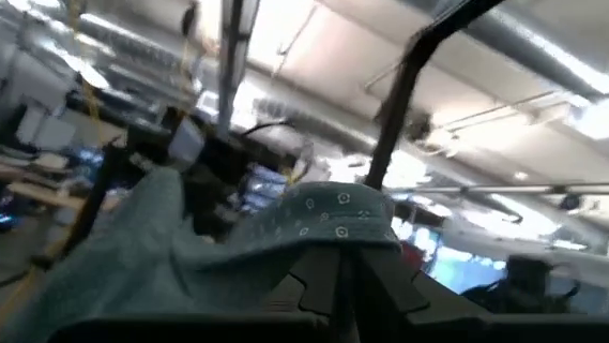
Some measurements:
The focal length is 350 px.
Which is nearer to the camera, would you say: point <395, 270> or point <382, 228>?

Point <395, 270>.

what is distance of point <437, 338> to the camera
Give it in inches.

1.8 inches.

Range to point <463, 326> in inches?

1.6 inches.

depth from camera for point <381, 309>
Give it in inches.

2.8 inches.

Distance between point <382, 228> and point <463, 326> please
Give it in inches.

2.1 inches.

